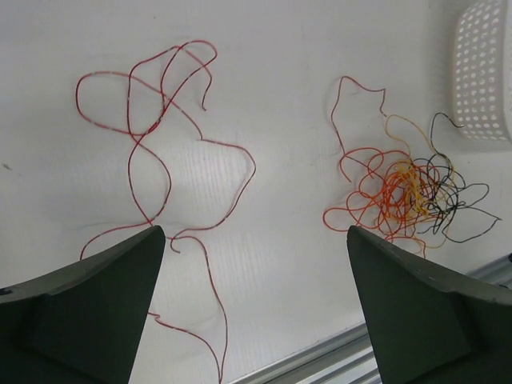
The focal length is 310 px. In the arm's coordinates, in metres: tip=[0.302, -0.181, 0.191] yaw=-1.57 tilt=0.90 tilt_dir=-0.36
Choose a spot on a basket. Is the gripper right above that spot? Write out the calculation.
Basket: pixel (482, 90)
Where the gripper would land: (174, 206)
Offset right in the image ≈ 0.394 m
Offset up in the image ≈ 0.144 m
Image right, in the arm's axes = (cos(yaw), sin(yaw)) = (cos(-1.57), sin(-1.57)) = (0.001, -1.000)
Image up, in the arm's axes = (-sin(yaw), cos(yaw)) = (1.000, 0.001)
Move = offset right × image right + offset up × image up = 0.394 × (0.001, -1.000) + 0.144 × (1.000, 0.001) = (0.144, -0.394) m
New position = tip + move = (0.302, -0.181) + (0.144, -0.394) = (0.446, -0.575) m
Distance to move = √(0.144² + (-0.394)²) = 0.419 m
Lined up (within 0.02 m)? 0.419 ≥ 0.02, so no
